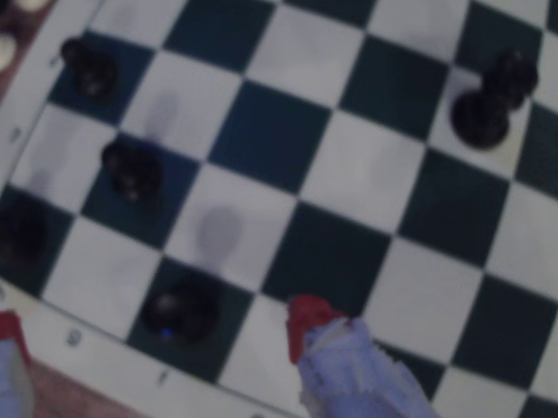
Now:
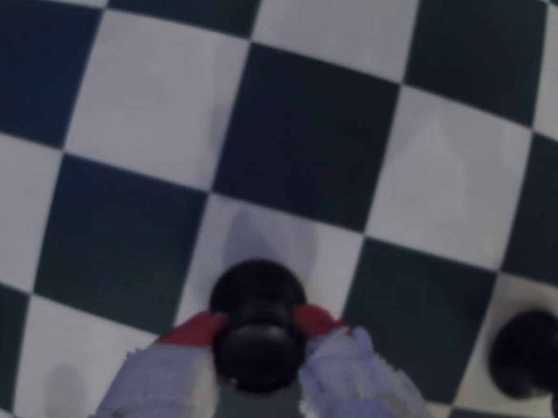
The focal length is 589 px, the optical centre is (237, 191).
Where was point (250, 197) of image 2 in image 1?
[302, 8]
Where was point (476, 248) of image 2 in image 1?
[435, 51]
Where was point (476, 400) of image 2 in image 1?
[446, 150]
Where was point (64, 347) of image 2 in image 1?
[174, 82]
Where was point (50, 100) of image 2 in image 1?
out of view
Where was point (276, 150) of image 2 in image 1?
out of view
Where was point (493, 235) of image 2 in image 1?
[446, 46]
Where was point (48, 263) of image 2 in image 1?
[177, 33]
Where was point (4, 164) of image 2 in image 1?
out of view
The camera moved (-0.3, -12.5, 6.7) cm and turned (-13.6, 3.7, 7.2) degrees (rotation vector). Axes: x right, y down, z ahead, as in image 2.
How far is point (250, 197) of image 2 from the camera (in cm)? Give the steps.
In image 1: (302, 8)
Lens distortion: too large to triangulate
Estimated depth ~ 13.0 cm
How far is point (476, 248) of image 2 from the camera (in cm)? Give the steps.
In image 1: (435, 51)
Lens distortion: too large to triangulate
Estimated depth ~ 12.8 cm
